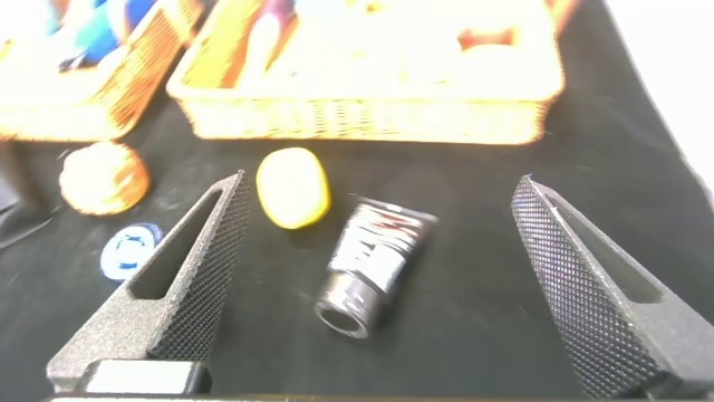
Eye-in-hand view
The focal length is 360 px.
<question>Given pixel [315, 359] and pixel [495, 48], return the one farther from the camera.</question>
<answer>My answer is pixel [495, 48].</answer>
<question>How much more depth does pixel [107, 116] have than pixel [387, 91] (mm)?</question>
<answer>Depth difference is 87 mm.</answer>
<question>Estimate depth: pixel [78, 162]. In mm, please.</question>
<answer>Roughly 373 mm from the viewpoint.</answer>
<question>So how far away from us is pixel [518, 385] in this picture (mm)?</question>
<answer>I'd say 260 mm.</answer>
